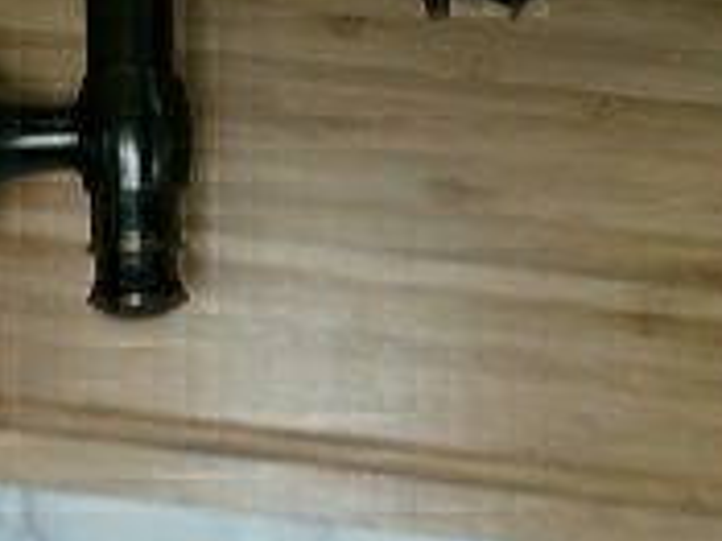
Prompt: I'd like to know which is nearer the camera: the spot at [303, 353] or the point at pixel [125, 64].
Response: The point at pixel [125, 64].

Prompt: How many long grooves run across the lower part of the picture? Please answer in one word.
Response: One

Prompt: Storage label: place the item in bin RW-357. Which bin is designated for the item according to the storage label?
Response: Bin RW-357

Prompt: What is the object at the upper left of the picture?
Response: It is a glossy black, tube-like object with a flared end and a branch extending to the left.

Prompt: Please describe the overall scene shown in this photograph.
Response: The blurry photograph shows a light brown wooden surface with visible grain and a groove near its lower edge. A glossy black, tube-like object is at the upper left, and small dark tips are visible at the top edge. A pale surface appears along the bottom left.

